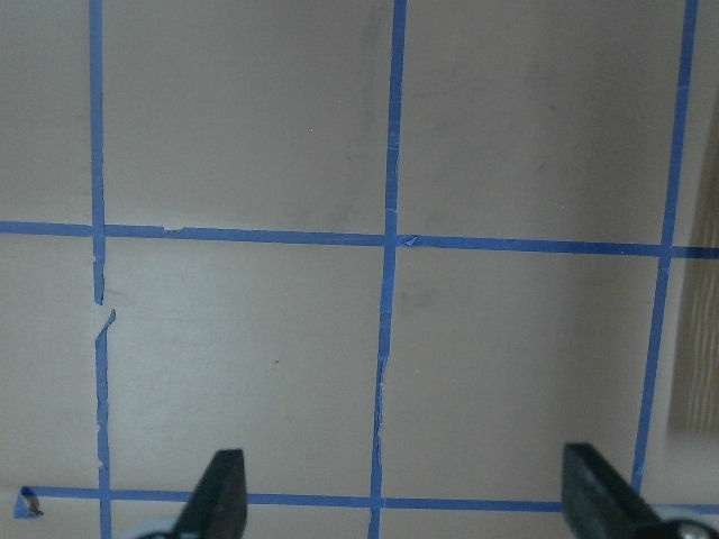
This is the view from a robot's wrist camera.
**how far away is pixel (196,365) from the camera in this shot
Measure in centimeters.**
45.7 centimeters

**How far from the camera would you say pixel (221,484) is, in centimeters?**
12.4 centimeters

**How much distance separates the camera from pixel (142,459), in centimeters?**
46.8 centimeters

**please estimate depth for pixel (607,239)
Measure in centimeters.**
44.6 centimeters

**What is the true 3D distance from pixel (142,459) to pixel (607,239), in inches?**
17.8 inches

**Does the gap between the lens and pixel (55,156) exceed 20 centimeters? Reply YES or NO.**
YES

